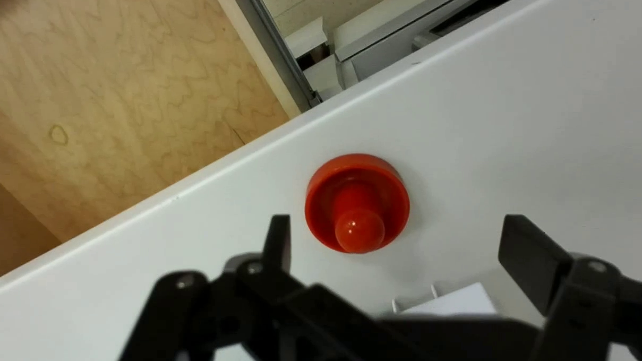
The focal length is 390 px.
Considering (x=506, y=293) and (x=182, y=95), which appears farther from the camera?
(x=182, y=95)

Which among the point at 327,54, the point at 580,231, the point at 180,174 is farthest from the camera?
the point at 327,54

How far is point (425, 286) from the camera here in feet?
1.097

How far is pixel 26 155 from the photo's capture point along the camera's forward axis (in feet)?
1.502

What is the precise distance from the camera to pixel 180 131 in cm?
44.3

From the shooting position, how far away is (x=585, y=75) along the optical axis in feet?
0.826

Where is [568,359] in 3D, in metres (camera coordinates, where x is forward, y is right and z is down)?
(0.072, 0.046, 0.033)

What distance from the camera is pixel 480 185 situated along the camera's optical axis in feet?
0.945

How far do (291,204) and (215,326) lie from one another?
18.2cm

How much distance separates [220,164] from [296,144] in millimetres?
65

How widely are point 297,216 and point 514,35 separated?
0.188 metres

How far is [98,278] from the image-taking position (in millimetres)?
324

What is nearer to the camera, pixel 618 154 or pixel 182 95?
pixel 618 154

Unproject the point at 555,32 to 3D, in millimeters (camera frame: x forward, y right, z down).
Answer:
(239, 143, -91)

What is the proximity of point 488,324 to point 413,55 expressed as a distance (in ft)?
0.693

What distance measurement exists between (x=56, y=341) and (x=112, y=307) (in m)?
0.075

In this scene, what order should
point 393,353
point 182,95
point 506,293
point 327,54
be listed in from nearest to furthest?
1. point 393,353
2. point 506,293
3. point 182,95
4. point 327,54

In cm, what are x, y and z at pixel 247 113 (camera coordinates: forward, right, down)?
(43.3, -8.1, -7.4)

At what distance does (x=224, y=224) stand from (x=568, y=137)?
0.839 ft

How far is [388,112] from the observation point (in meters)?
0.260

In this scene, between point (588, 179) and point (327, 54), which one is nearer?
point (588, 179)

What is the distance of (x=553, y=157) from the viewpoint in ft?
0.916

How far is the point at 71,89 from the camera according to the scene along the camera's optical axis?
1.387ft
